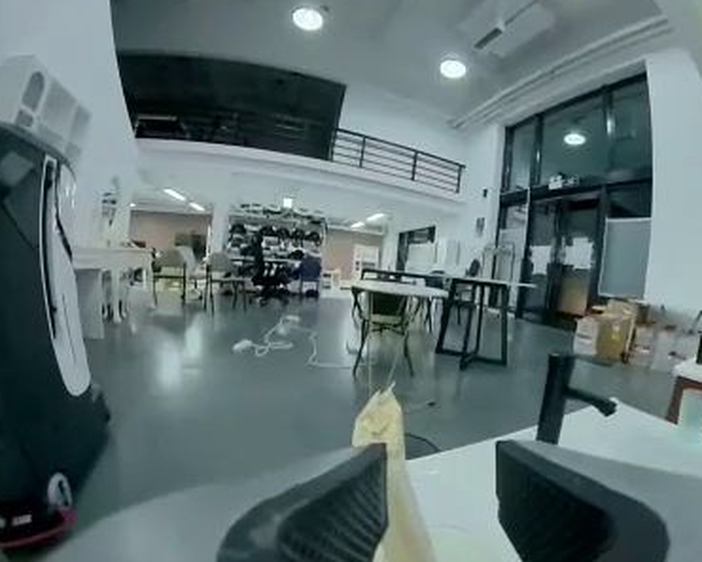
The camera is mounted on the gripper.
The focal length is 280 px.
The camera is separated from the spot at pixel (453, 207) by 22ft.
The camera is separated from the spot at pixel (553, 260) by 14ft.
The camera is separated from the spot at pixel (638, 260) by 9ft.
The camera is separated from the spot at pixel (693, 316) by 5ft.
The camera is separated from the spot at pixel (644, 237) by 9ft.
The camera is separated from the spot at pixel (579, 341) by 9ft.
